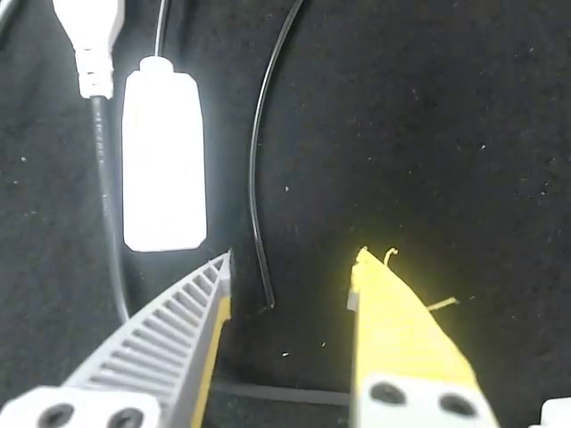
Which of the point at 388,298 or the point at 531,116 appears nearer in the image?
the point at 388,298

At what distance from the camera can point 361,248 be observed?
0.495 feet

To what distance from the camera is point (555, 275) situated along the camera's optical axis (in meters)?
0.162

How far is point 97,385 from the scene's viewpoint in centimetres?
7.9

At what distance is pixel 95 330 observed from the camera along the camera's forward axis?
0.134 metres

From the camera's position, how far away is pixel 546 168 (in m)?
0.167

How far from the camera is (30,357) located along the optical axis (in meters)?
0.131

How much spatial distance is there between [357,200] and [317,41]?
63mm

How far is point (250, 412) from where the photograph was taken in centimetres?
13.9

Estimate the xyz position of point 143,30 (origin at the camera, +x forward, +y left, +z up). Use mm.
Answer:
(146, 47, 64)

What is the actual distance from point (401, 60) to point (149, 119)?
0.102m

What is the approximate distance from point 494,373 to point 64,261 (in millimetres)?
160

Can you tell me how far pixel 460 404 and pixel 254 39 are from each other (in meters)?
0.133

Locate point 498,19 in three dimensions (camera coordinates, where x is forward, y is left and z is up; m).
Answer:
(0.171, -0.094, 0.080)

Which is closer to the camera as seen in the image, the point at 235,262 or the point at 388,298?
the point at 388,298

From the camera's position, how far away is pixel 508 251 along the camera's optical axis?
0.525ft

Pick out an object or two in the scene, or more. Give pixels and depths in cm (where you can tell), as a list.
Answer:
- white block [164,160]: 11.8 cm
- thin black cable [252,177]

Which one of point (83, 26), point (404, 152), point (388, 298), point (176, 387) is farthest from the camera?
point (404, 152)
